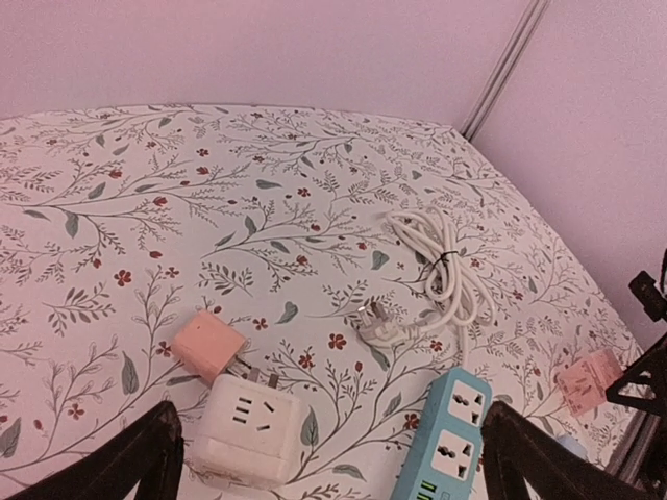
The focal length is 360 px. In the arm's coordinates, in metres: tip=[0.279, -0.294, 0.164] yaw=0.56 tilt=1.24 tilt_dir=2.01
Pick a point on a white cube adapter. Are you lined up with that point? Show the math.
White cube adapter: pixel (251, 427)
Spot straight below the gripper: (267, 474)
Gap right in the image ≈ -0.011 m
Gap up in the image ≈ 0.026 m
Image right, in the arm's axes = (cos(yaw), sin(yaw)) = (cos(0.56), sin(0.56)) = (0.847, 0.531)
Image up, in the arm's axes = (-sin(yaw), cos(yaw)) = (-0.531, 0.847)
Move = gap right * image right + gap up * image up = -0.011 * (0.847, 0.531) + 0.026 * (-0.531, 0.847) = (-0.023, 0.016) m
Goal = tip + move = (0.279, -0.294) + (-0.023, 0.016) = (0.256, -0.278) m
Distance to move = sqrt((-0.023)^2 + 0.016^2) = 0.028 m
Lined up (within 0.02 m)? 0.028 >= 0.02, so no
